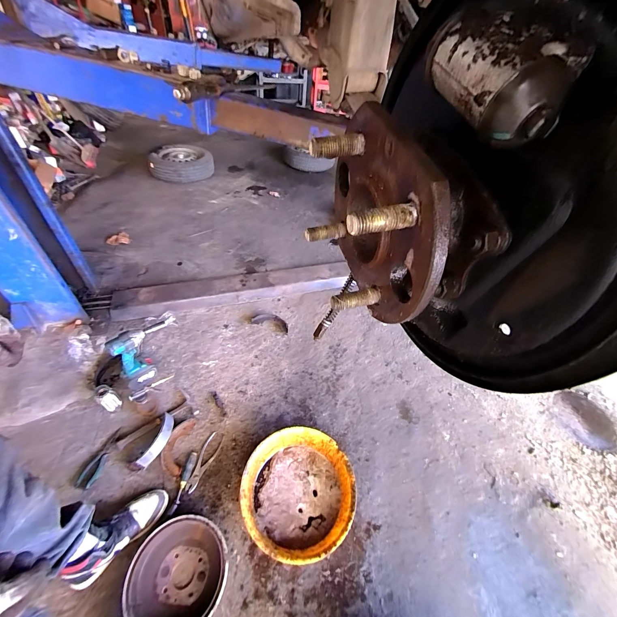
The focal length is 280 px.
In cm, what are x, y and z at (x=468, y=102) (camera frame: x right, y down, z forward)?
(6.9, -8.8, 12.0)

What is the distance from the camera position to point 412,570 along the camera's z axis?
832 millimetres

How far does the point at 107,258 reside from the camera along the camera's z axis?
5.530 feet

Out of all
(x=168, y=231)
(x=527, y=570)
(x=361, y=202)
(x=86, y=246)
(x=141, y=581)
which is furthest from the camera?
(x=168, y=231)

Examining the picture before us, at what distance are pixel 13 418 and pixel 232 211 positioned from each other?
6.109ft

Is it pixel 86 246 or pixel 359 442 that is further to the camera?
pixel 86 246

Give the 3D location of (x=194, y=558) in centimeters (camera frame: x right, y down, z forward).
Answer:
(-32.5, 71.2, 79.8)

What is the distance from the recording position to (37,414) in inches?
40.83

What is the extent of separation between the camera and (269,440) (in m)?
0.96

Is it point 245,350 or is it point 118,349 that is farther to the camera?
point 245,350

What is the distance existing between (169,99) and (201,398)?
39.29 inches

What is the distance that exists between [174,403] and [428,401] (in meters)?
1.07

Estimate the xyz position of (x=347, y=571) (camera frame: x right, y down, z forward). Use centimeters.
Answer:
(11.3, 76.7, 81.8)

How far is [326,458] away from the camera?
3.299ft

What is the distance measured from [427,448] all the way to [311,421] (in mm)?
464

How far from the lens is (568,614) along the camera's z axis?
789 millimetres

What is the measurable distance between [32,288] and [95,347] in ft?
1.06

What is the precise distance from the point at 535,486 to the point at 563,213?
134.5cm

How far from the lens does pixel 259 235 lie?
2.06 m

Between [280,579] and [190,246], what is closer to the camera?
[280,579]

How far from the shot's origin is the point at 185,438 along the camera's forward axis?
1032 mm

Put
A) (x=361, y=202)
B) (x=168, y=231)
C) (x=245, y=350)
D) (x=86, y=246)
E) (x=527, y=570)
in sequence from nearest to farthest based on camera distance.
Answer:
(x=361, y=202) → (x=527, y=570) → (x=245, y=350) → (x=86, y=246) → (x=168, y=231)

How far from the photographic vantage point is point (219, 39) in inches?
70.82
